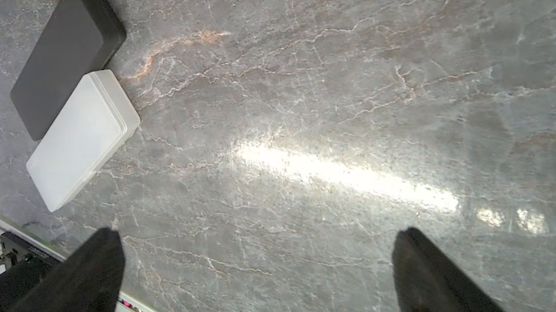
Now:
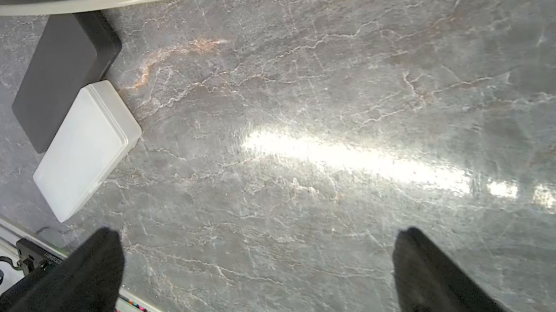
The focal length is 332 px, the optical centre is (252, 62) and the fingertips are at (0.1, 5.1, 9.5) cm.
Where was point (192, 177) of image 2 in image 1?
[188, 167]
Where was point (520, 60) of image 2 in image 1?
[501, 57]
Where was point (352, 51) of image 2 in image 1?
[349, 45]
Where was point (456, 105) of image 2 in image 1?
[443, 98]
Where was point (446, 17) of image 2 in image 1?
[436, 15]
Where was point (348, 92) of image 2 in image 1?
[343, 84]
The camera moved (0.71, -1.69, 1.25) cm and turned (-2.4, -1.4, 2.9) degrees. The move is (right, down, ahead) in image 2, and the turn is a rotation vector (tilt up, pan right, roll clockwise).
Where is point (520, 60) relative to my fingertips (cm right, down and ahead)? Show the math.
Match in image 1: (501, 57)
Lens distortion: small
Corrected for the turn = (501, 57) rotated by (2.4, 1.4, -2.9) degrees = (514, 30)
Shift in y = 30 - 60 = -30 px
Pixels from centre = 30 - 62 = -32 px
Depth = (focal length × move down - pixels from centre × move ahead) / shift = (332 × (-1.69) - (-32) × 1.25) / (-30) = (-561.08 - (-40)) / (-30) = -521.08 / (-30) = 17.4 cm
Right of the camera = (x - centre x) × depth / focal length = (520 - 252) × 17.4 / 332 = 14.0 cm
Down from the camera = (y - centre y) × depth / focal length = (60 - 62) × 17.4 / 332 = -0.1 cm
Offset = (right, down, depth) - fingertips = (14.0, -0.1, 17.4) - (0.1, 5.1, 9.5) = (13.9, -5.2, 7.9) cm
Is that point where the fingertips would close? no
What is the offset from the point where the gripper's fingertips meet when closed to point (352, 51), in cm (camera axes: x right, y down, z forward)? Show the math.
Match in image 1: (349, 45)
Lens distortion: small
Corrected for the turn = (349, 45) rotated by (2.4, 1.4, -2.9) degrees = (357, 26)
Shift in y = 26 - 51 = -25 px
Pixels from centre = 26 - 62 = -36 px
Depth = (focal length × move down - pixels from centre × move ahead) / shift = (332 × (-1.69) - (-36) × 1.25) / (-25) = (-561.08 - (-45)) / (-25) = -516.08 / (-25) = 20.6 cm
Right of the camera = (x - centre x) × depth / focal length = (352 - 252) × 20.6 / 332 = 6.2 cm
Down from the camera = (y - centre y) × depth / focal length = (51 - 62) × 20.6 / 332 = -0.7 cm
Offset = (right, down, depth) - fingertips = (6.2, -0.7, 20.6) - (0.1, 5.1, 9.5) = (6.1, -5.8, 11.1) cm
Is that point where the fingertips would close? no
